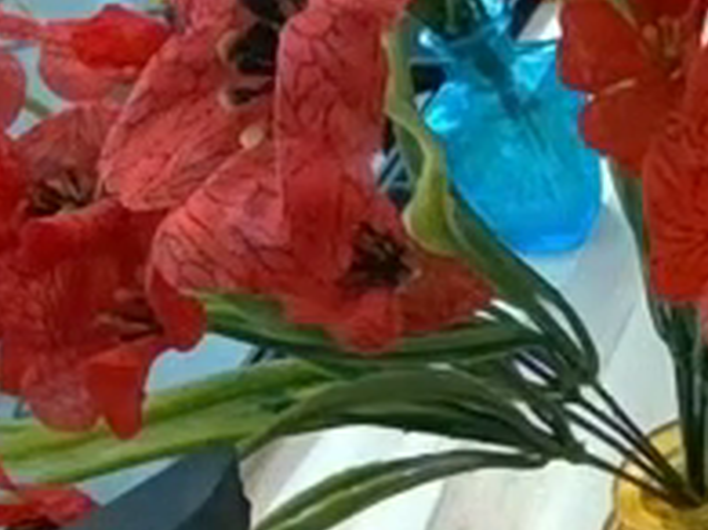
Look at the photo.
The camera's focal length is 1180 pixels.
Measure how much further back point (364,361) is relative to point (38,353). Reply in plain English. Behind point (38,353), at a greater camera distance, sits point (364,361), by 2.0in.
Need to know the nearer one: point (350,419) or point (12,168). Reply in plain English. Of point (350,419) and point (12,168), the lower depth value goes to point (12,168).
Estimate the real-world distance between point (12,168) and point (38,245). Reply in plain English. In the real scene, point (12,168) and point (38,245) are separated by 0.5in, point to point.
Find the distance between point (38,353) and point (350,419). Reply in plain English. distance from point (38,353) to point (350,419) is roughly 2.9in
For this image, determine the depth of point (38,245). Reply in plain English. Looking through the camera, point (38,245) is about 6.2in away.
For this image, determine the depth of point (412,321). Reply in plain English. The distance between the lens and point (412,321) is 6.4in.
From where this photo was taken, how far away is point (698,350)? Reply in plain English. The camera is separated from point (698,350) by 10.8in.
